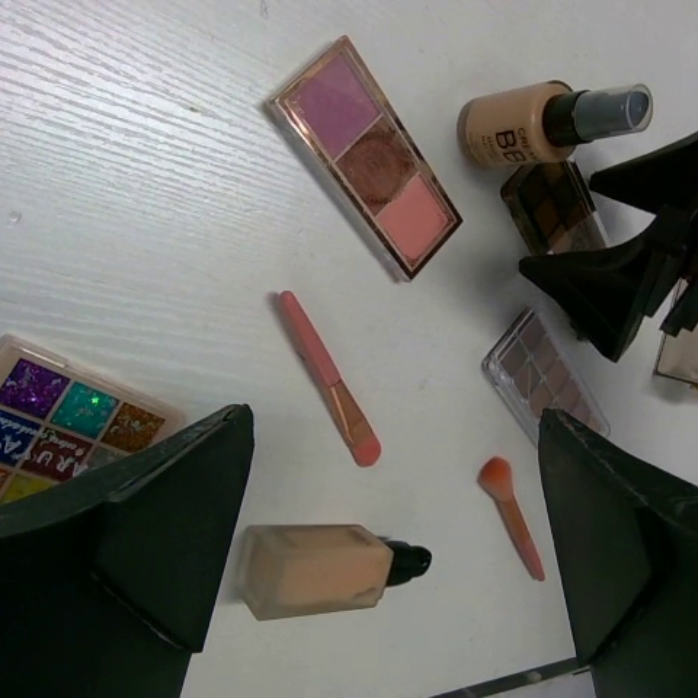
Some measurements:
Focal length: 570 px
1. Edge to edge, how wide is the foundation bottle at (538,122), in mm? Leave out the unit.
35
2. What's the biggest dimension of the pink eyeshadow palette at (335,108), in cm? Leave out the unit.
10.3
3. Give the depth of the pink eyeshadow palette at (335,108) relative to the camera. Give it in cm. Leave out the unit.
24.8
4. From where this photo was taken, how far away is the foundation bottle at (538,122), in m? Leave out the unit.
0.259
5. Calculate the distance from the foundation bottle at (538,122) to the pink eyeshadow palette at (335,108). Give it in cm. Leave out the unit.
9.2
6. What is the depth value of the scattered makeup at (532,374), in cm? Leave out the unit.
36.1
